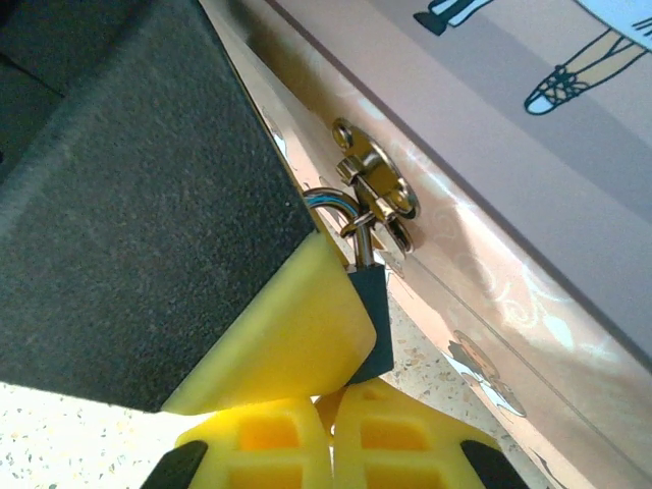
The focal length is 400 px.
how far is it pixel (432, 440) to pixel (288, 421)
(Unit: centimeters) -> 2.5 cm
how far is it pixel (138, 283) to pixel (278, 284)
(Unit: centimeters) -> 1.8 cm
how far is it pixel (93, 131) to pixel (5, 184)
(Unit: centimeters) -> 1.1 cm
